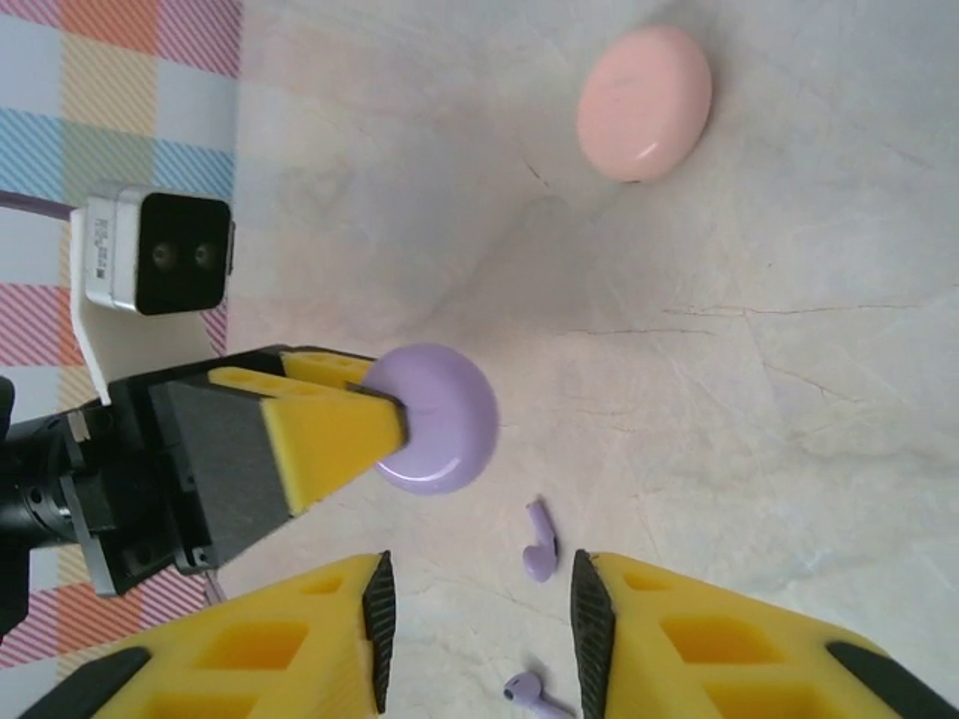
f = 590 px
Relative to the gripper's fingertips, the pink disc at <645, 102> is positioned 53 mm to the right, 64 mm up and 136 mm forward.
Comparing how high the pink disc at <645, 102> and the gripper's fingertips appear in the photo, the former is higher.
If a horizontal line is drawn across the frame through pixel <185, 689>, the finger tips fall above it.
